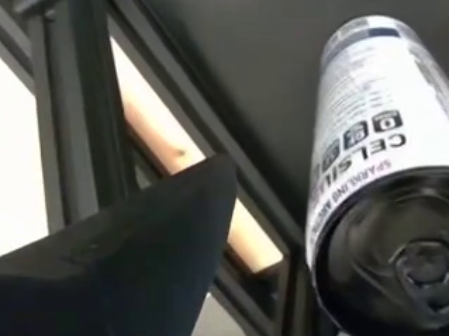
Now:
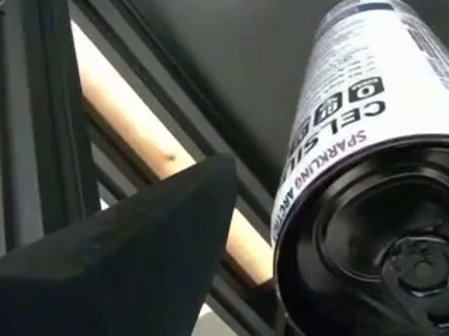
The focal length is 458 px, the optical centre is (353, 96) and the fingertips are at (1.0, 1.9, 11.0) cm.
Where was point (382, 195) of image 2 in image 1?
[398, 209]
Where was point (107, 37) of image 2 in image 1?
[132, 40]
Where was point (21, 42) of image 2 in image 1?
[73, 52]
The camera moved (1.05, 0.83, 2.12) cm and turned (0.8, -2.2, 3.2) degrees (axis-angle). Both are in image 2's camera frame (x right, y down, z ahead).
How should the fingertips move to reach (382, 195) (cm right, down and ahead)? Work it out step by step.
In image 1: (398, 209)
Lens distortion: small
With the camera's turn undone = (398, 209) rotated by (-0.8, 2.2, -3.2) degrees = (422, 213)
Parallax in x = 422 - 382 = 40 px
Pixels from centre = 422 - 353 = 69 px
Depth = (focal length * move right - pixels from centre * move ahead) / parallax = (458 * 1.05 - 69 * 2.12) / 40 = (480.9 - 146.28) / 40 = 334.62 / 40 = 8.4 cm
Right of the camera = (x - centre x) * depth / focal length = (382 - 353) * 8.4 / 458 = 0.5 cm
Down from the camera = (y - centre y) * depth / focal length = (195 - 96) * 8.4 / 458 = 1.8 cm
From the fingertips = (right, down, depth) - fingertips = (0.5, 1.8, 8.4) - (1.0, 1.9, 11.0) = (-0.5, -0.1, -2.6) cm
Between the fingers? yes
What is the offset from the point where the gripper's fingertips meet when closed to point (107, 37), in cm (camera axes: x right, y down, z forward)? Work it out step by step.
In image 1: (132, 40)
Lens distortion: small
With the camera's turn undone = (132, 40) rotated by (-0.8, 2.2, -3.2) degrees = (151, 59)
Parallax in x = 151 - 107 = 44 px
Pixels from centre = 151 - 353 = -202 px
Depth = (focal length * move right - pixels from centre * move ahead) / parallax = (458 * 1.05 - (-202) * 2.12) / 44 = (480.9 - (-428.24)) / 44 = 909.14 / 44 = 20.7 cm
Right of the camera = (x - centre x) * depth / focal length = (107 - 353) * 20.7 / 458 = -11.1 cm
Down from the camera = (y - centre y) * depth / focal length = (37 - 96) * 20.7 / 458 = -2.7 cm
From the fingertips = (right, down, depth) - fingertips = (-11.1, -2.7, 20.7) - (1.0, 1.9, 11.0) = (-12.1, -4.6, 9.7) cm
Between the fingers? no
